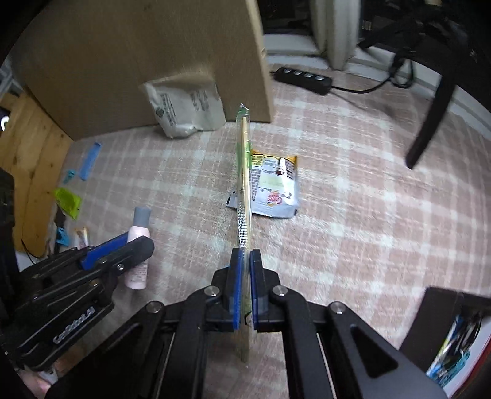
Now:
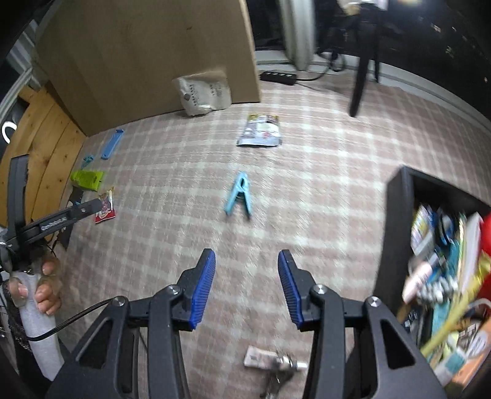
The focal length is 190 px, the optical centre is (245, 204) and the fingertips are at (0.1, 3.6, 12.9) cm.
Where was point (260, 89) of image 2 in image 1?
[272, 100]
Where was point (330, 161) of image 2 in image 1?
[366, 255]
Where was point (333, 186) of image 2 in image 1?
[359, 296]
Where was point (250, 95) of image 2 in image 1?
[256, 109]
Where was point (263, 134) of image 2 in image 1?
[268, 197]
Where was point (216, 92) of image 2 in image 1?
[201, 105]
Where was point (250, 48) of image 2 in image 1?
[255, 41]
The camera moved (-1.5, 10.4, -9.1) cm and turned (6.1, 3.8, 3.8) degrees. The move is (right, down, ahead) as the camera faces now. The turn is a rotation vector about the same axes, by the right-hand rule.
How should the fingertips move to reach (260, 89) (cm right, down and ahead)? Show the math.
In image 1: (272, 100)
Lens distortion: too large to triangulate
Estimated depth ≈ 26.5 cm
Right of the camera ≈ 2.3 cm
Down from the camera ≈ -18.6 cm
Offset = (right, down, depth) - fingertips = (2.3, -18.6, 26.5) - (0.1, 3.6, 12.9) = (2.2, -22.2, 13.6) cm
If I closed now, would that point be between the fingertips? no
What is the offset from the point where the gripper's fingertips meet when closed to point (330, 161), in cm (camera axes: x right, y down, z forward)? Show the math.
In image 1: (366, 255)
Lens distortion: too large to triangulate
Estimated depth ≈ 22.0 cm
Right of the camera ≈ 10.8 cm
Down from the camera ≈ -5.5 cm
Offset = (right, down, depth) - fingertips = (10.8, -5.5, 22.0) - (0.1, 3.6, 12.9) = (10.7, -9.1, 9.1) cm
If I closed now, would that point be between the fingertips? no
